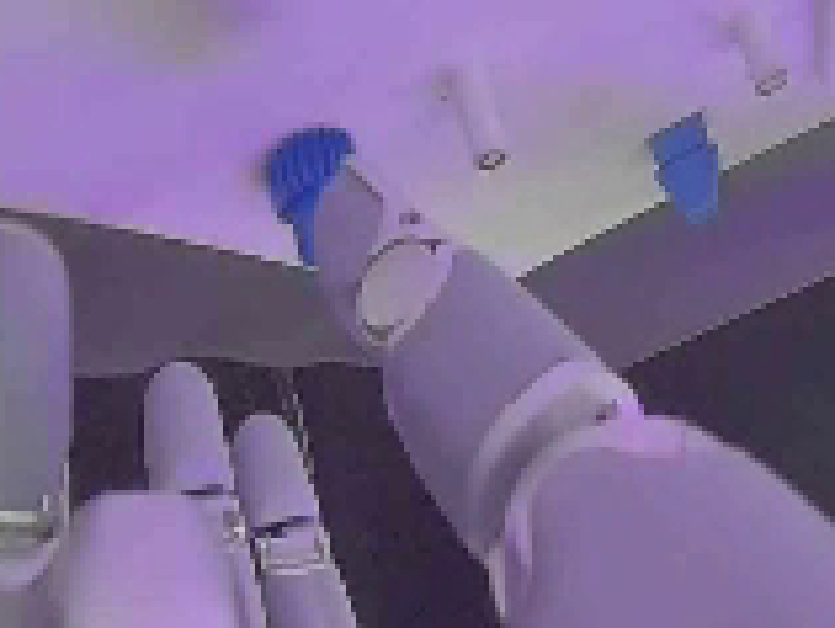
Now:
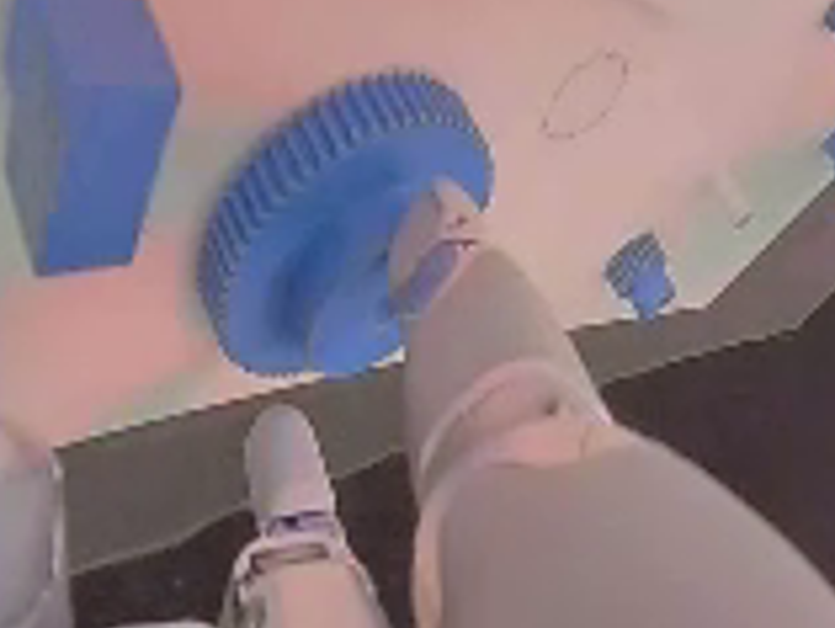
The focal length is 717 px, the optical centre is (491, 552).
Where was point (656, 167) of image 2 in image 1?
[351, 2]
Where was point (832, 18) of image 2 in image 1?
out of view
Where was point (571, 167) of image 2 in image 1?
out of view
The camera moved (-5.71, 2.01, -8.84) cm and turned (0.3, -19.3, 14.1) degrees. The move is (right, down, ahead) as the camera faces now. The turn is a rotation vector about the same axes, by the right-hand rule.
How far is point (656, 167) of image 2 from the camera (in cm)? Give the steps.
Same point in image 1: (351, 2)
Lens distortion: too large to triangulate
Depth: about 21.1 cm
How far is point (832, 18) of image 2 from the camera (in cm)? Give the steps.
Same point in image 1: out of view, so can't triangulate
Depth: about 18.2 cm
